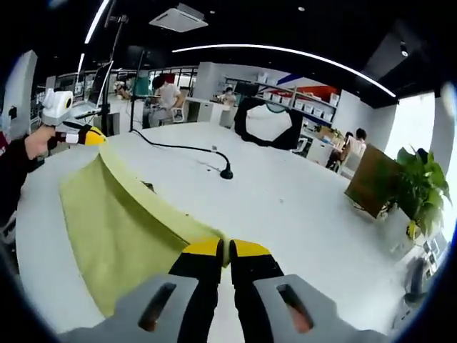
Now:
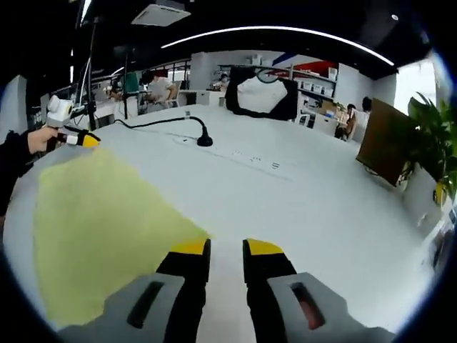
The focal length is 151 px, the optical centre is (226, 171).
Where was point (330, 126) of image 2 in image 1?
[325, 151]
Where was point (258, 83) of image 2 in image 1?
[266, 111]
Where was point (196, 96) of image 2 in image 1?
[200, 106]
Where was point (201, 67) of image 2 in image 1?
[207, 76]
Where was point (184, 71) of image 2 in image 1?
[190, 77]
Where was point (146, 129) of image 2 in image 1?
[170, 151]
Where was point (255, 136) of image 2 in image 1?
[263, 169]
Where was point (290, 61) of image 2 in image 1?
[295, 82]
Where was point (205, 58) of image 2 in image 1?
[212, 68]
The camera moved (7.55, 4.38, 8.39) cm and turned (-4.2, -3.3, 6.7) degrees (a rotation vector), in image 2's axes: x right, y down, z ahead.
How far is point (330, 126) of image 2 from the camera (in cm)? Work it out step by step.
Same point in image 1: (325, 151)
Lens distortion: too large to triangulate
Depth by eye ≈ 201.2 cm
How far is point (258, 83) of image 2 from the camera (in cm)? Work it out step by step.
Same point in image 1: (266, 111)
Lens distortion: too large to triangulate
Depth by eye ≈ 84.0 cm
